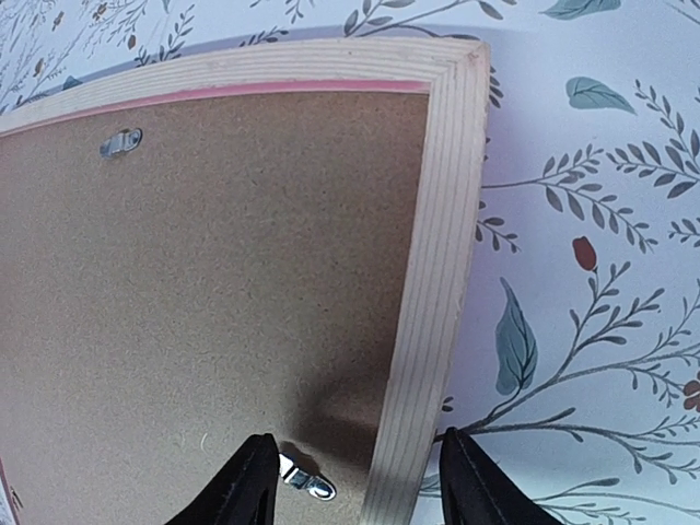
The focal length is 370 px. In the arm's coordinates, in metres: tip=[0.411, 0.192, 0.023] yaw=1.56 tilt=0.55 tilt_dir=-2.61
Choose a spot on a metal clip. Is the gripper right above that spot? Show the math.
Metal clip: at (317, 486)
Going straight down, the gripper lands at: (363, 442)
Gap right in the picture: about -0.016 m
Gap up in the picture: about -0.019 m
Picture right, in the arm's axes = (cos(yaw), sin(yaw)) = (cos(1.56), sin(1.56)) = (0.011, 1.000)
Picture up, in the arm's axes = (-sin(yaw), cos(yaw)) = (-1.000, 0.011)
Move = gap right * picture right + gap up * picture up = -0.016 * (0.011, 1.000) + (-0.019) * (-1.000, 0.011) = (0.019, -0.016) m
New position = tip + move = (0.411, 0.192) + (0.019, -0.016) = (0.430, 0.176) m
Distance to move = sqrt(0.019^2 + (-0.016)^2) = 0.025 m
Lined up (within 0.02 m)? 0.025 >= 0.02, so no
